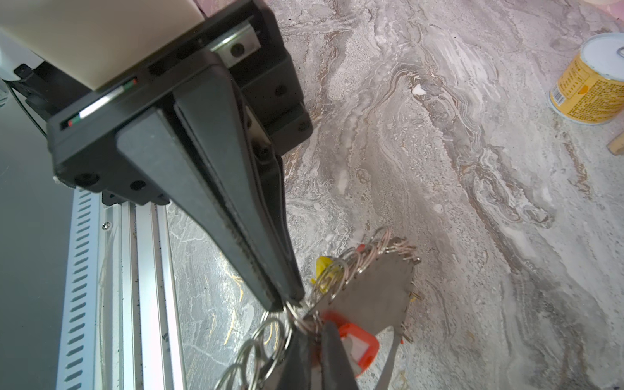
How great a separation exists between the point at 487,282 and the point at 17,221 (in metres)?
0.605

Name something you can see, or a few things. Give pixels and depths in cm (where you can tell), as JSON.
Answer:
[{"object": "grey band", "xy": [375, 295]}, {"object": "red-tagged key", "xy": [359, 347], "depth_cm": 12.0}, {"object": "yellow-tagged key", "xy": [320, 267]}]

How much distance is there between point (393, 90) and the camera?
38.5cm

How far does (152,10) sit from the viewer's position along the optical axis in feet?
0.298

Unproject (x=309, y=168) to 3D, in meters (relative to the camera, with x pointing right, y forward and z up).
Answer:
(-0.003, 0.346, 0.033)

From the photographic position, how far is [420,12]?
0.458 metres

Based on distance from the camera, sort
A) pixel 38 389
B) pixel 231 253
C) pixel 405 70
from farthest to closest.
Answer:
pixel 405 70
pixel 38 389
pixel 231 253

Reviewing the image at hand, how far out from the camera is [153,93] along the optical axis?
0.310 feet

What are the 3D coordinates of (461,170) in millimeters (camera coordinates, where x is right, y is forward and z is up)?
(180, 312, 28)

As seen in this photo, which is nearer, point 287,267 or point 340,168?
point 287,267

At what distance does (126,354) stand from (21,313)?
0.506 feet

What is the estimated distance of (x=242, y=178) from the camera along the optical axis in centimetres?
9.0

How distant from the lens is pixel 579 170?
0.290 metres

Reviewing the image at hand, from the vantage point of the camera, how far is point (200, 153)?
0.297 feet

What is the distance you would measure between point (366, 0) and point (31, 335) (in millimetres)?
685

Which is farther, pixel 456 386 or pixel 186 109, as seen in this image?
pixel 456 386

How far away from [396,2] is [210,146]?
0.542 metres

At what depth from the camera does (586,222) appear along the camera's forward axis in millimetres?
266
